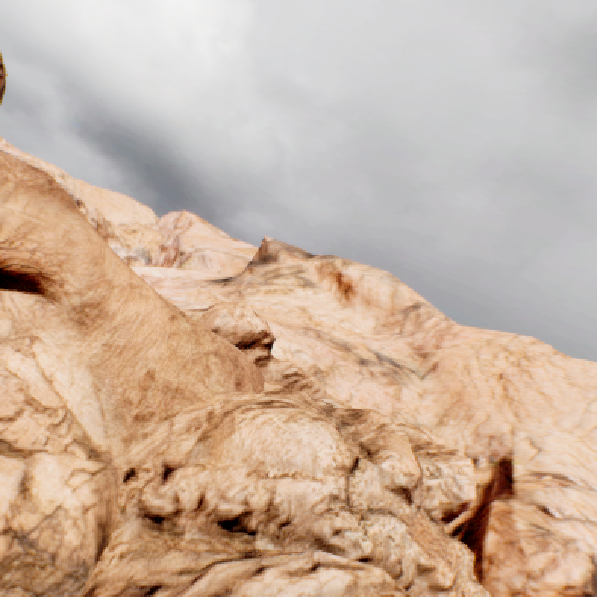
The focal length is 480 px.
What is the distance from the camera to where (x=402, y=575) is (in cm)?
937

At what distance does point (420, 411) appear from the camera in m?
23.2

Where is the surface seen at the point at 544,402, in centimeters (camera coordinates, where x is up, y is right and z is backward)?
(-445, 1015, -2104)

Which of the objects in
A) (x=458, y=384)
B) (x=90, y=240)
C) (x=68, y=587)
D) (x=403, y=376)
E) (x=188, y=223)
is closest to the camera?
(x=68, y=587)

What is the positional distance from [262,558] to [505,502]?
35.9 feet

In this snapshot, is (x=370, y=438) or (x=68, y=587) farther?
(x=370, y=438)

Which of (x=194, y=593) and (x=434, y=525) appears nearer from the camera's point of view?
(x=194, y=593)

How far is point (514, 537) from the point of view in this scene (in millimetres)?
14031

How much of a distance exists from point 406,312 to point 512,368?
9.57 meters

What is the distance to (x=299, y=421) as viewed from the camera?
10.5 m

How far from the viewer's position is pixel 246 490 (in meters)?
9.47

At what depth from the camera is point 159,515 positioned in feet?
31.7

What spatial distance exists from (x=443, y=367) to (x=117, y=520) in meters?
19.2

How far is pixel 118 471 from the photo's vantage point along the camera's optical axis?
1080 cm

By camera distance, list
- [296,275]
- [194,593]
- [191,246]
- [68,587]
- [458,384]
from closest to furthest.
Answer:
1. [194,593]
2. [68,587]
3. [458,384]
4. [296,275]
5. [191,246]

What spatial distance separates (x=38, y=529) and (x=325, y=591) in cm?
551

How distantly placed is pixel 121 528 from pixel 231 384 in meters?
4.69

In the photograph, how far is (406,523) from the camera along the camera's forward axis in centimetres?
1107

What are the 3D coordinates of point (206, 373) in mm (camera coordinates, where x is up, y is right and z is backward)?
(-2062, -2504, -12756)

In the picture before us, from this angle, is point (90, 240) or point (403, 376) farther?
point (403, 376)

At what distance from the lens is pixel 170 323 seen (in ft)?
42.1

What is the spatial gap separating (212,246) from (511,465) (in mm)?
38215

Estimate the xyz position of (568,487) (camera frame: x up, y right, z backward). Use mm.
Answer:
(-6073, 8506, -15836)
